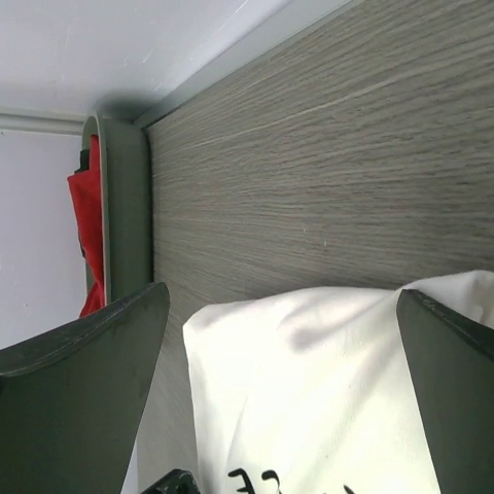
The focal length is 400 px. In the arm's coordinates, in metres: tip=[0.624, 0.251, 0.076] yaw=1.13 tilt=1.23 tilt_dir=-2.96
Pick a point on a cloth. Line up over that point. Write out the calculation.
Cloth: at (304, 395)
Going straight down, the gripper lands at: (361, 289)
Gap right in the image ≈ -0.018 m
Gap up in the image ≈ -0.047 m
Image right, in the arm's axes = (cos(yaw), sin(yaw)) = (cos(1.13), sin(1.13)) = (0.427, 0.904)
Image up, in the arm's axes = (-sin(yaw), cos(yaw)) = (-0.904, 0.427)
Move = gap right · image right + gap up · image up = -0.018 · (0.427, 0.904) + (-0.047) · (-0.904, 0.427) = (0.035, -0.036) m
Target = tip + move = (0.624, 0.251) + (0.035, -0.036) = (0.659, 0.215) m
Distance to move = √(0.035² + (-0.036)²) = 0.050 m
Already lined up (within 0.02 m)? 0.050 ≥ 0.02, so no
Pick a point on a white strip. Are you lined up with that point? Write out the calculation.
White strip: at (300, 18)
Going straight down, the gripper lands at: (361, 289)
Gap right in the image ≈ -0.057 m
Gap up in the image ≈ 0.144 m
Image right, in the arm's axes = (cos(yaw), sin(yaw)) = (cos(1.13), sin(1.13)) = (0.427, 0.904)
Image up, in the arm's axes = (-sin(yaw), cos(yaw)) = (-0.904, 0.427)
Move = gap right · image right + gap up · image up = -0.057 · (0.427, 0.904) + 0.144 · (-0.904, 0.427) = (-0.155, 0.010) m
Target = tip + move = (0.624, 0.251) + (-0.155, 0.010) = (0.469, 0.261) m
Distance to move = √((-0.155)² + 0.010²) = 0.155 m
Lined up (within 0.02 m)? 0.155 ≥ 0.02, so no
